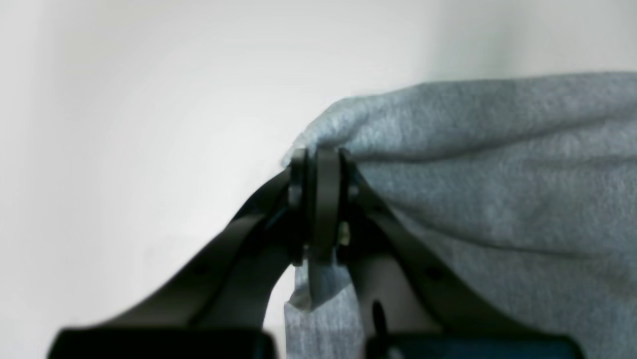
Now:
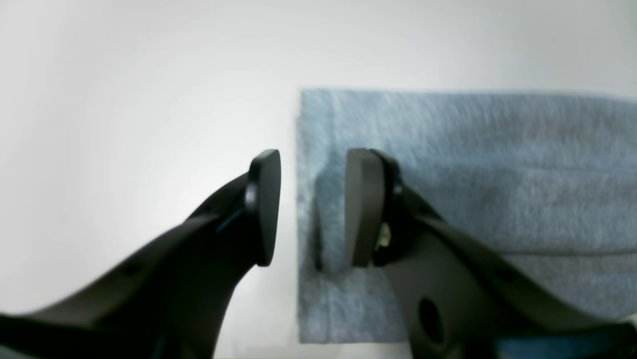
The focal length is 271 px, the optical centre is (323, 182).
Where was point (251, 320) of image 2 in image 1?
out of view
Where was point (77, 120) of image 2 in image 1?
out of view
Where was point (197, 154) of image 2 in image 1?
out of view
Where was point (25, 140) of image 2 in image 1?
out of view
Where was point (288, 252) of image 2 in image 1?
out of view
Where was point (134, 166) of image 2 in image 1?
out of view
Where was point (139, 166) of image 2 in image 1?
out of view
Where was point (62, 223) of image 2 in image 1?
out of view
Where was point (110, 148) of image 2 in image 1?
out of view
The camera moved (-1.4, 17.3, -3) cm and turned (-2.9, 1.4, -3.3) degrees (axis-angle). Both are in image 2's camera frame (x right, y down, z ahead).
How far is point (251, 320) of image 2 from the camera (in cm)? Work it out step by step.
Match in image 1: out of view, so can't triangulate
Depth ≈ 19.4 cm
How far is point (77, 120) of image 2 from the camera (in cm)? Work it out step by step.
Match in image 1: out of view, so can't triangulate
Depth ≈ 19.0 cm
